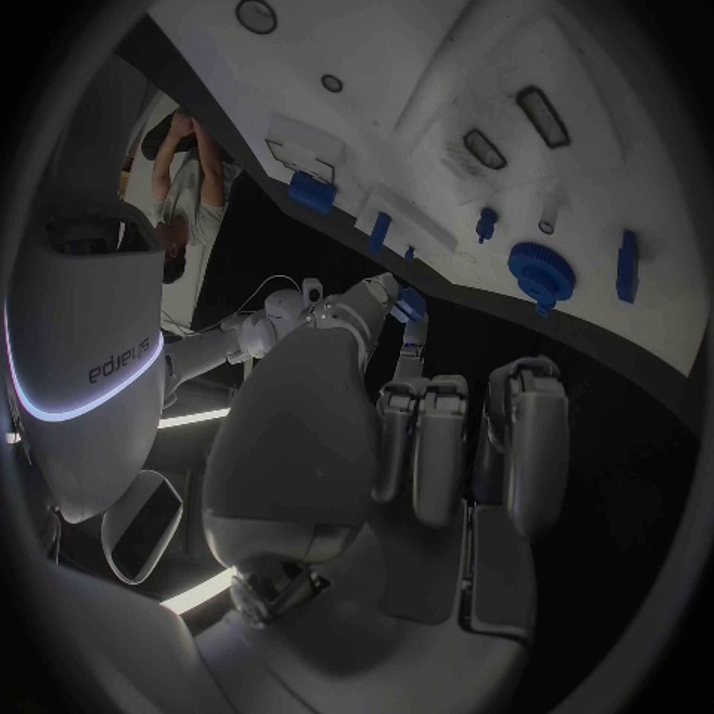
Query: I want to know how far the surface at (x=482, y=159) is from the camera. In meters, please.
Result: 0.074
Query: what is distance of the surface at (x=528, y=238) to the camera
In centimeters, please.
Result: 11.1
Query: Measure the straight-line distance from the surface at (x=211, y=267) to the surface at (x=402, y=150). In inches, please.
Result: 53.0
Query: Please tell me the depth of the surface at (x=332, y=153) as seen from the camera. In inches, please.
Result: 5.3
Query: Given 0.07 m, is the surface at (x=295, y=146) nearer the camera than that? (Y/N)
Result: N
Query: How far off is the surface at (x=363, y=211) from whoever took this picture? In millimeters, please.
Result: 237
